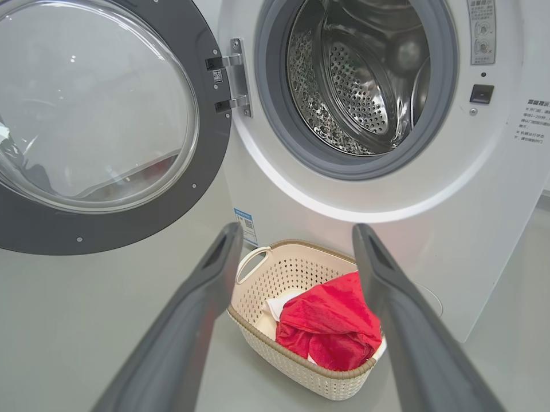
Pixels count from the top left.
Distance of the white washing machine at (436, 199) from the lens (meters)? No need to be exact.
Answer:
0.39 m.
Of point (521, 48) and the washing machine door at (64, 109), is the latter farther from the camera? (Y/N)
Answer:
Y.
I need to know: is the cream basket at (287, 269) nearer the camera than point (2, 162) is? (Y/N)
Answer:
N.
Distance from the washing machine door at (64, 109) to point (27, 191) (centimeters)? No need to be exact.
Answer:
11 cm.
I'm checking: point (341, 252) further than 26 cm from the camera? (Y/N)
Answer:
Y.
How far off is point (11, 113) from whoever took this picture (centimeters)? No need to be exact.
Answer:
31 cm.
